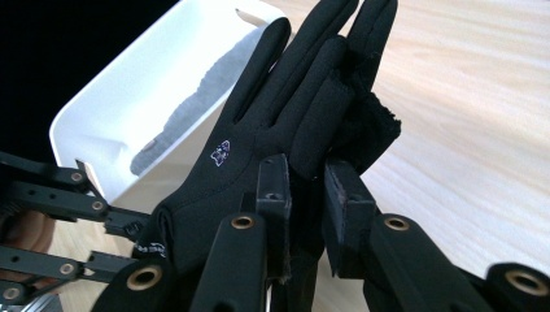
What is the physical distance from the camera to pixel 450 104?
0.906 feet

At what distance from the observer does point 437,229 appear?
0.755 feet

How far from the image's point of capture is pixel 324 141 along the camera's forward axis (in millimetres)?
90

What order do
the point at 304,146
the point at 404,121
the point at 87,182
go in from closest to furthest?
the point at 304,146 → the point at 87,182 → the point at 404,121

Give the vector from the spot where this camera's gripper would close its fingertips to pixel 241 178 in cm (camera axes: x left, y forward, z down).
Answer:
(2.3, 0.7, 0.3)

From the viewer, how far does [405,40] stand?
0.333m

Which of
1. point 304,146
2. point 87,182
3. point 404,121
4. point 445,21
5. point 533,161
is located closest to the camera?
point 304,146

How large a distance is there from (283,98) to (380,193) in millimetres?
183

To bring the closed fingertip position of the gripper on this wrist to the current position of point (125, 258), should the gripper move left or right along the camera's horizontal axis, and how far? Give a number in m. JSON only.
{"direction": "left", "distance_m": 0.095}

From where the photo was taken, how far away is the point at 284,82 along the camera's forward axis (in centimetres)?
11.5

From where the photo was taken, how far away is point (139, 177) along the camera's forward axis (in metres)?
0.248

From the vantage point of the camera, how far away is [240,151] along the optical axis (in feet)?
0.417

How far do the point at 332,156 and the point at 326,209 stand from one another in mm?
19

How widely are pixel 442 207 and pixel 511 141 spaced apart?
8.4 cm

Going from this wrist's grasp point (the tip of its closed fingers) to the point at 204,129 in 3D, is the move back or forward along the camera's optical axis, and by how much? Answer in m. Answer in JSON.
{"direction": "forward", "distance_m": 0.148}

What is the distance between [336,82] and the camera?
8.7 centimetres

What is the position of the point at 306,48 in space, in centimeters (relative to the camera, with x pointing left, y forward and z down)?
(-1.2, 10.9, -4.1)

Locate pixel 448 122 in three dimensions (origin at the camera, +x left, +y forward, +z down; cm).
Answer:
(-16.6, 26.9, -3.2)

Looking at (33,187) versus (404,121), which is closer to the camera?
(33,187)

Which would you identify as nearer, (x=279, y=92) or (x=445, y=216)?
(x=279, y=92)

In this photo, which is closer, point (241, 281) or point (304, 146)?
point (241, 281)

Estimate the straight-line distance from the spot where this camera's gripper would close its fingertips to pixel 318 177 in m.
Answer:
0.019

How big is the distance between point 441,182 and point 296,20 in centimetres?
31.3

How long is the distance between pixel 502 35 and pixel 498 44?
13 millimetres

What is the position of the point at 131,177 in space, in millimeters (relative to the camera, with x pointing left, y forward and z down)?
(201, 396, 30)

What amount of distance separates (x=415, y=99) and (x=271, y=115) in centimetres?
23.3

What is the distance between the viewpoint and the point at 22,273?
5.69 inches
